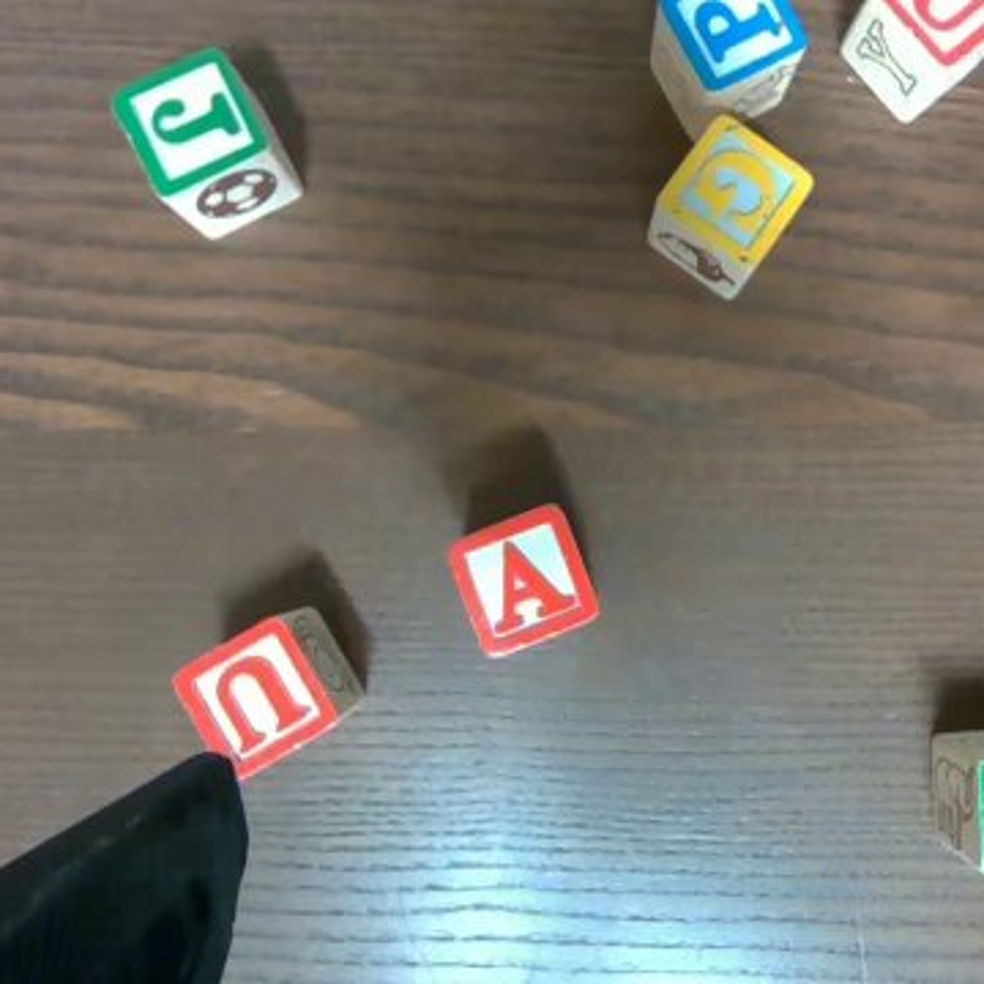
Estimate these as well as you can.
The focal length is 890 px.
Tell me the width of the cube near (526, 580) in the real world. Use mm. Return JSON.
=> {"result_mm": 30}
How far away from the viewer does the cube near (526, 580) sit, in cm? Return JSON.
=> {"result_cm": 21.6}
